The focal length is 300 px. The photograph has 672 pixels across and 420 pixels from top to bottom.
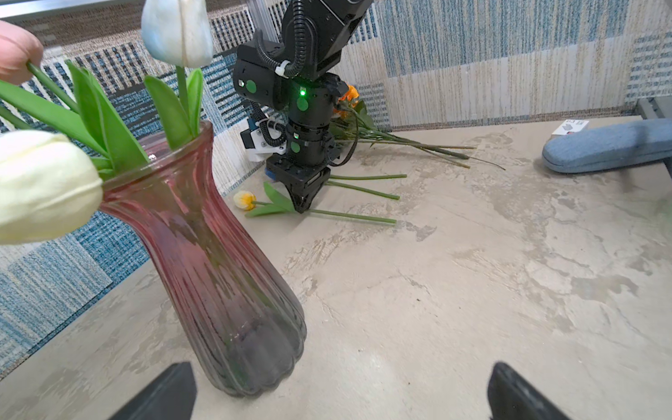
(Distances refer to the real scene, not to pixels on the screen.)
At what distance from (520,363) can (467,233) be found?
15.7 centimetres

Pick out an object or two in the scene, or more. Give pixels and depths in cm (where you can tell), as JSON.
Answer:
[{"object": "grey-blue case", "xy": [621, 145], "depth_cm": 36.8}, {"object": "ribbed red glass vase", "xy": [221, 281]}, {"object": "yellow tulip", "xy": [245, 198]}]

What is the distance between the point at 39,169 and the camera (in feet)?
0.32

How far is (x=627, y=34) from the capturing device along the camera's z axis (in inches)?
18.29

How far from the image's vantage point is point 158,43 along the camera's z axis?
6.11 inches

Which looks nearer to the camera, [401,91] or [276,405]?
[276,405]

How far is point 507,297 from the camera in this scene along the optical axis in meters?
0.29

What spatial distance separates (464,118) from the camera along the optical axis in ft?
2.17

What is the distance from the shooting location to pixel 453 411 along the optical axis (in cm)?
22.8

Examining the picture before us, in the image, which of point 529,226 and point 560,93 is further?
point 560,93

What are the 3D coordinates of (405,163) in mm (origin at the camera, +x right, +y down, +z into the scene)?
(129, -82, 560)

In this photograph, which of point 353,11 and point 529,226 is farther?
point 529,226

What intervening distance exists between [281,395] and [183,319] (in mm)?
109

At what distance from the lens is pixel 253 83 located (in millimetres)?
381

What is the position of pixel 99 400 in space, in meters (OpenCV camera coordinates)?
(-0.254, 0.192, 0.332)

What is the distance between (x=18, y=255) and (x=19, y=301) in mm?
63

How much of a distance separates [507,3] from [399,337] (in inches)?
21.68

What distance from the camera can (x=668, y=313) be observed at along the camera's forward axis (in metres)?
0.24
